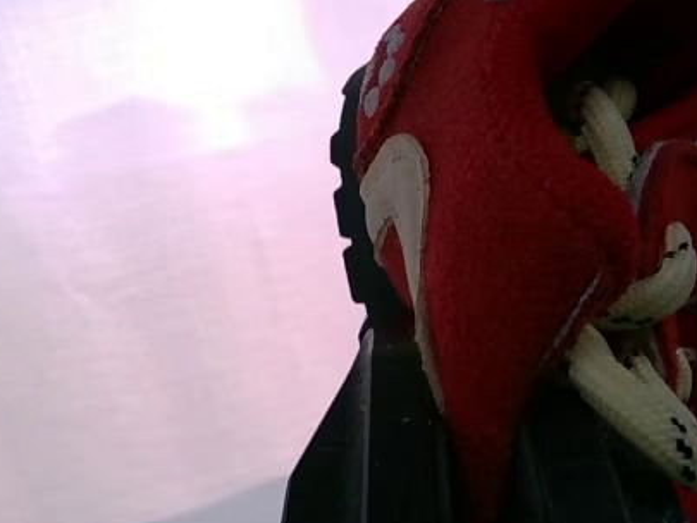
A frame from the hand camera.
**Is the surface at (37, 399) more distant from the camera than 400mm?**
Yes.

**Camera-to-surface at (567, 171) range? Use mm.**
The distance from the camera to the surface at (567, 171) is 60mm.

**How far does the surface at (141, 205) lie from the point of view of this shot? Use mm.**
The distance from the camera to the surface at (141, 205) is 815mm.

